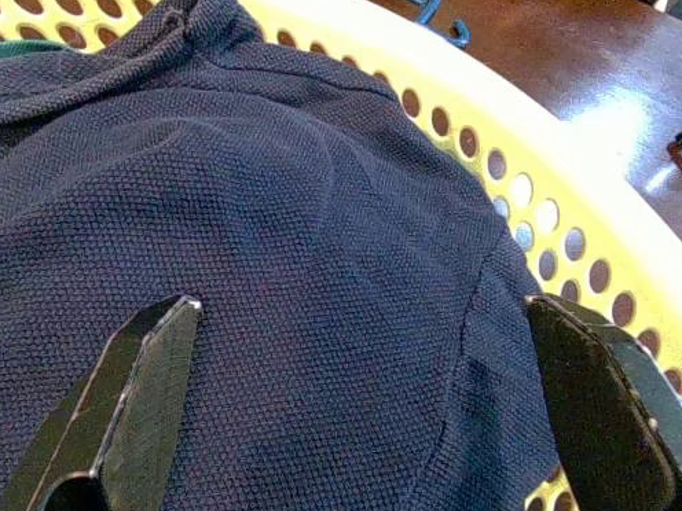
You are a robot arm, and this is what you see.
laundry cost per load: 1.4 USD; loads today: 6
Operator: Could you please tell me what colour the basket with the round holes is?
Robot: It is yellow.
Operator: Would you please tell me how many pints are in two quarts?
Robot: Four pints.
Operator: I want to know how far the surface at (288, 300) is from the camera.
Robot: It's about 0.118 m away.
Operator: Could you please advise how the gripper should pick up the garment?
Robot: Pinch a fold of fabric and lift gently.
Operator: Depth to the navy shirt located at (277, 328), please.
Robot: Close to 0.114 m.
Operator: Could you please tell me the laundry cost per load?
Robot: 1.4 USD
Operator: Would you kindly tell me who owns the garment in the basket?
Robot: Sorry, the photo can't show that.
